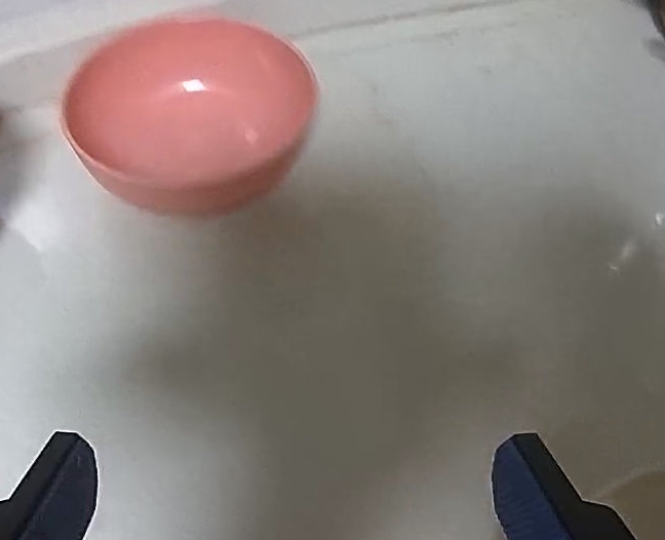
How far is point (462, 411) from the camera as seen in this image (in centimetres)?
27.0

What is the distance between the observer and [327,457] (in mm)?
252

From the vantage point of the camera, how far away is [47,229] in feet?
0.98

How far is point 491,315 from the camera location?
299 millimetres

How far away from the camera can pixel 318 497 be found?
9.54 inches

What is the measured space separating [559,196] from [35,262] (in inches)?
11.36

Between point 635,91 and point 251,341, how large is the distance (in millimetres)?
342

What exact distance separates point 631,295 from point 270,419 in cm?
20.3

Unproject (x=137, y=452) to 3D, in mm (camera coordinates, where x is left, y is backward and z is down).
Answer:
(80, -244, 75)

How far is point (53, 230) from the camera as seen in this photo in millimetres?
300

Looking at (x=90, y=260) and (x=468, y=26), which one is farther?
(x=468, y=26)

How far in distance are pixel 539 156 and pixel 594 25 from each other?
19.2 centimetres

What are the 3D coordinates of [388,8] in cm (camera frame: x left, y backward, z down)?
(-4.1, -41.9, -18.5)

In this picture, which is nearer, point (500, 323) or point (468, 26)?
point (500, 323)

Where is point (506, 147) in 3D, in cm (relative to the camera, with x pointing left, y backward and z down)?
(-10.5, -36.6, -7.4)

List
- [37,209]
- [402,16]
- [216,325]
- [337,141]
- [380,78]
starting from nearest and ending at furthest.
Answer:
[216,325] → [37,209] → [337,141] → [380,78] → [402,16]

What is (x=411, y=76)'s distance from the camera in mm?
393

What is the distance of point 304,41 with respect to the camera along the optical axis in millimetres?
403

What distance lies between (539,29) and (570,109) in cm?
9.5

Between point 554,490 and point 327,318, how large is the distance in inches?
7.92

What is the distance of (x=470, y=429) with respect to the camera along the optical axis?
0.27 meters

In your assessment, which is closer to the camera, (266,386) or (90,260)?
(266,386)

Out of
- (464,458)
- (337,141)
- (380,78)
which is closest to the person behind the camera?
(464,458)
